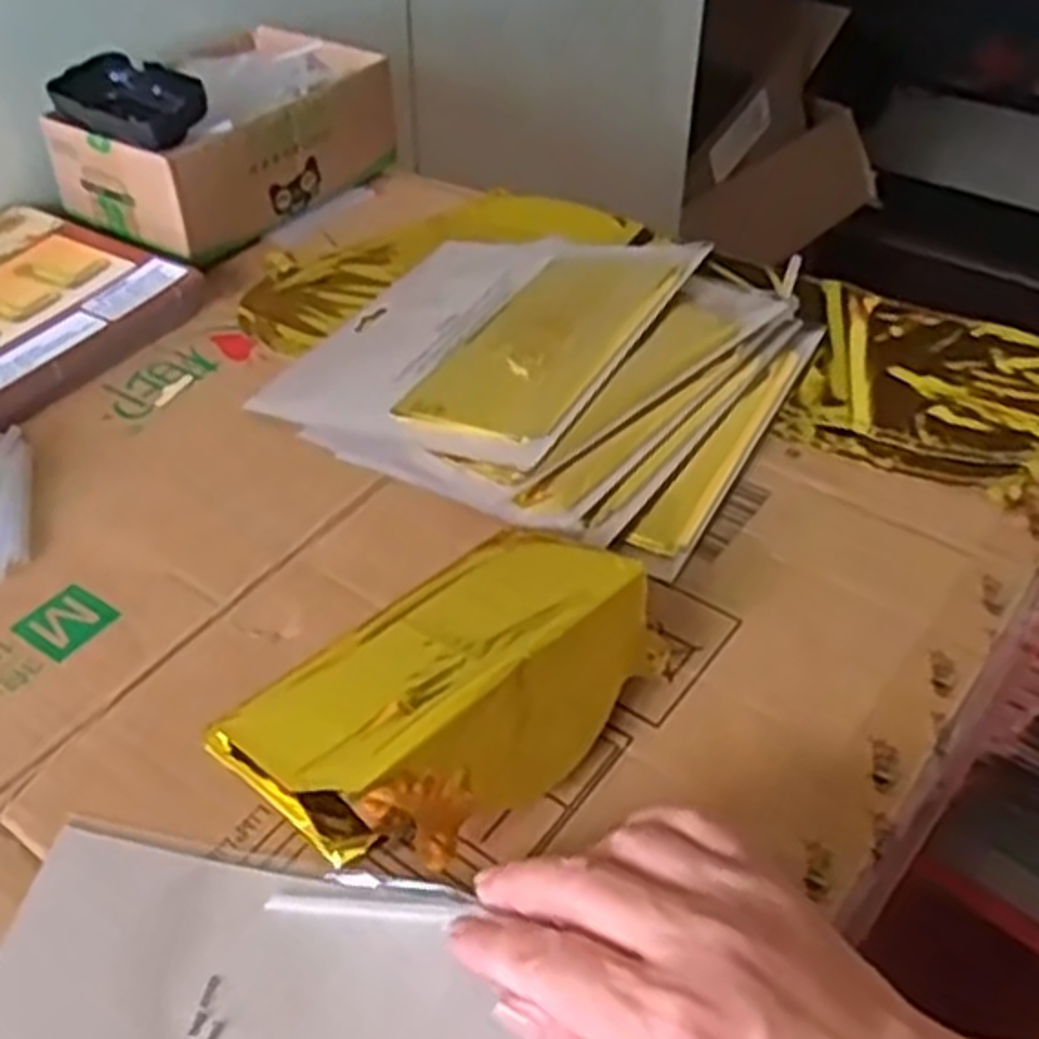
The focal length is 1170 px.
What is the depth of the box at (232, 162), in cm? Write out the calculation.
Endpoints: (63, 207), (390, 73)
Physical size ≈ 21.9 cm
Apparent size = √((390 − 63)² + (207 − 73)²) = 353 px
Distance from the camera = focal length × physical size ÷ apparent size = 1170 × 21.9 ÷ 353 = 72.6 cm
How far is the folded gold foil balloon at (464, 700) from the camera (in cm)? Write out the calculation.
Endpoints: (278, 812), (643, 565)
Physical size ≈ 15.5 cm
Apparent size = √((643 − 278)² + (812 − 565)²) = 441 px
Distance from the camera = focal length × physical size ÷ apparent size = 1170 × 15.5 ÷ 441 = 41.1 cm
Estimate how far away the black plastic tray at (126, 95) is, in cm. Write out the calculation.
Endpoints: (57, 75), (198, 122)
Physical size ≈ 8.5 cm
Apparent size = √((198 − 57)² + (122 − 75)²) = 149 px
Distance from the camera = focal length × physical size ÷ apparent size = 1170 × 8.5 ÷ 149 = 66.7 cm
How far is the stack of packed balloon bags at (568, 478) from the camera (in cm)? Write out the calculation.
Endpoints: (247, 405), (785, 402)
Physical size ≈ 26.0 cm
Apparent size = √((785 − 247)² + (405 − 402)²) = 538 px
Distance from the camera = focal length × physical size ÷ apparent size = 1170 × 26.0 ÷ 538 = 56.5 cm
